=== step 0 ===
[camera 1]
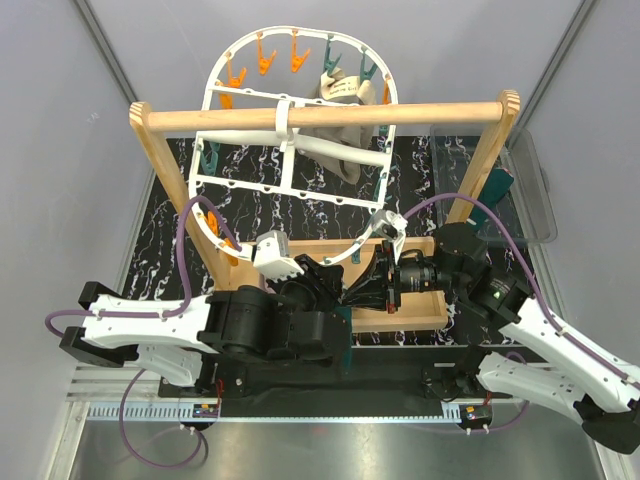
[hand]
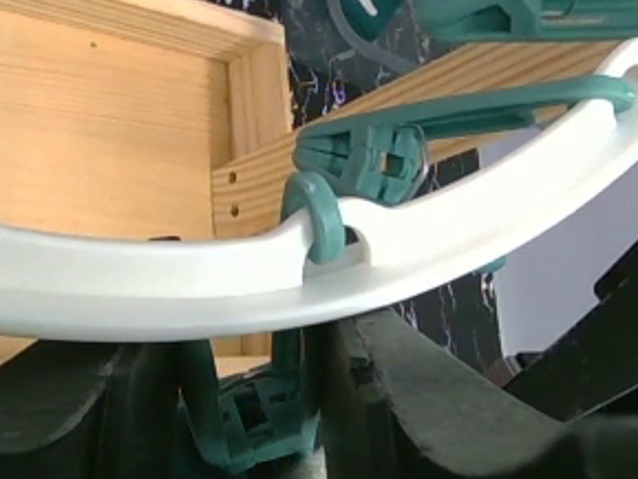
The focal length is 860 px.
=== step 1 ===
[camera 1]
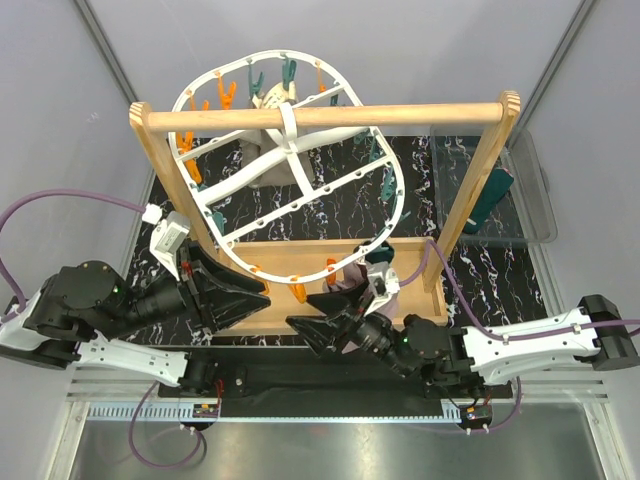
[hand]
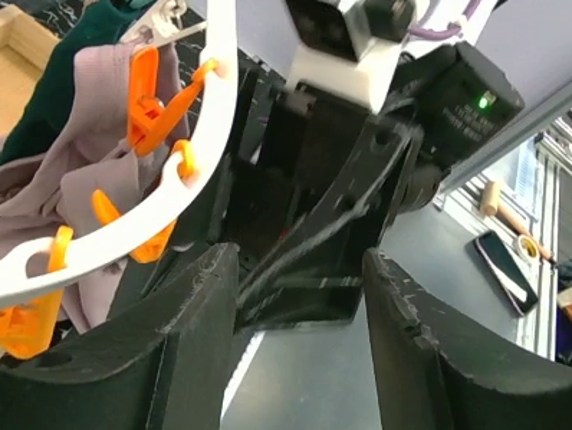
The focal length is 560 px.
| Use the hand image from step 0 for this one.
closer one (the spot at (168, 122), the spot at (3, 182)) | the spot at (3, 182) |
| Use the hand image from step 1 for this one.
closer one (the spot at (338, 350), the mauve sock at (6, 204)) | the mauve sock at (6, 204) |
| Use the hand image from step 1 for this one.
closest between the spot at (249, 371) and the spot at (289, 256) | the spot at (289, 256) |
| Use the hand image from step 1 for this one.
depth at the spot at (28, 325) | 18.2 centimeters |
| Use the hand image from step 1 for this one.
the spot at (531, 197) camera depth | 112.3 centimeters |
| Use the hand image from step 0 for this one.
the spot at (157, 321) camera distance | 10.3 centimeters |
